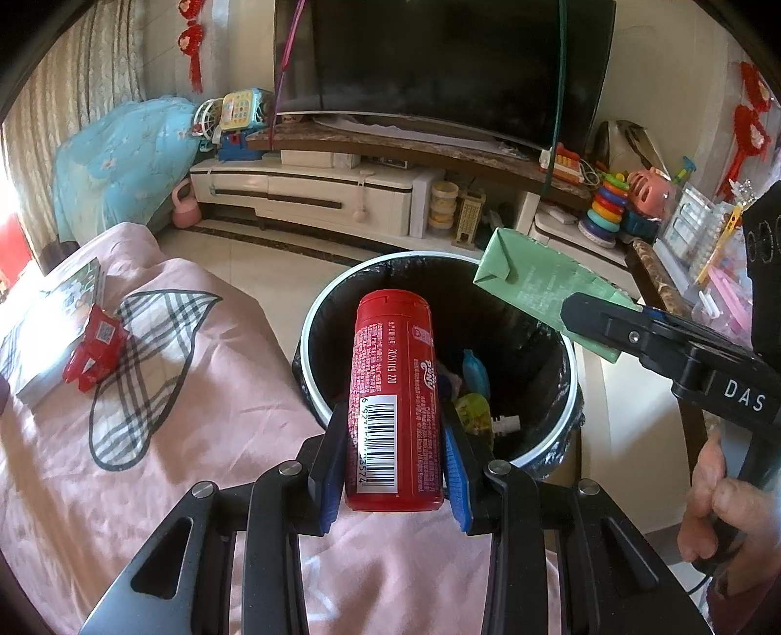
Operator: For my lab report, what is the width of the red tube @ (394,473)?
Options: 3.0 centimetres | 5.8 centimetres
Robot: 3.0 centimetres
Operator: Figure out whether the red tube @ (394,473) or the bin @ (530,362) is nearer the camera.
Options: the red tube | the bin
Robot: the red tube
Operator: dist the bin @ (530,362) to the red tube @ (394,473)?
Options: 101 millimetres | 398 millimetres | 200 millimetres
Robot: 200 millimetres
